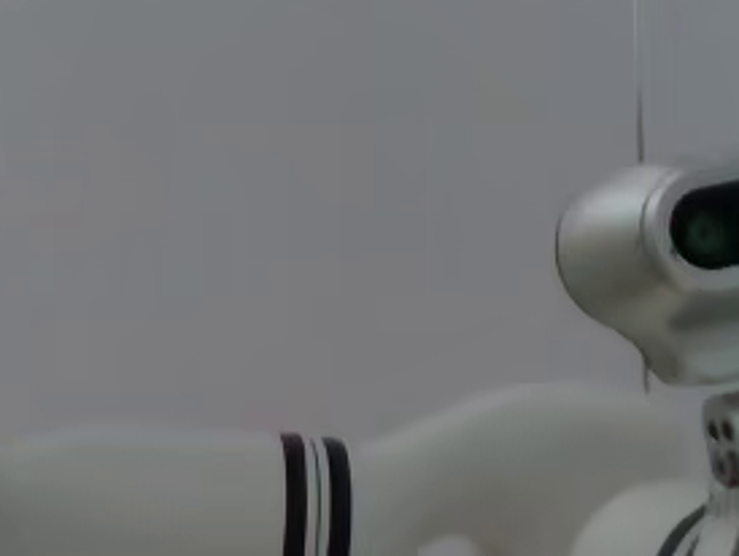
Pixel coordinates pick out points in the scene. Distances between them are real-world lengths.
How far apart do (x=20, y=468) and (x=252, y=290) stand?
273 mm

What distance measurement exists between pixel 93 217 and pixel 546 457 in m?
0.296

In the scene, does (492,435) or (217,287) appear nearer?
(492,435)

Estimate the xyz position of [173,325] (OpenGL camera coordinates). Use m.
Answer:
(-0.083, -0.020, -0.694)

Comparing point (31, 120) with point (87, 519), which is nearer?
point (87, 519)

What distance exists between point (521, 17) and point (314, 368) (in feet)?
0.553

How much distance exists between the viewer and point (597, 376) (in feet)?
2.241

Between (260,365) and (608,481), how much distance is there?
0.260m

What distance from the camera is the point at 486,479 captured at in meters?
0.460

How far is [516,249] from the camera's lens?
0.681 meters

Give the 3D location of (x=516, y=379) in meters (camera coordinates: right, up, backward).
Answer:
(0.060, -0.042, -0.685)

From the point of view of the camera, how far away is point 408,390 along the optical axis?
2.259 feet

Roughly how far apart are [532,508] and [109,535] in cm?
11.7

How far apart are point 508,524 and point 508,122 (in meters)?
0.254

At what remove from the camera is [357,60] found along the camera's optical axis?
0.679 m

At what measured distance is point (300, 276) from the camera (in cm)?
68.8

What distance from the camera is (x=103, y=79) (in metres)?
0.687

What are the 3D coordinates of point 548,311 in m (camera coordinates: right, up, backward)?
(0.073, -0.014, -0.682)

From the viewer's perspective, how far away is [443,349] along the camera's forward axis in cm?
68.6

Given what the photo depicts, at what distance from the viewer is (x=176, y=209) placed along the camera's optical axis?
0.689 metres

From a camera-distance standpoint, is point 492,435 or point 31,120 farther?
point 31,120
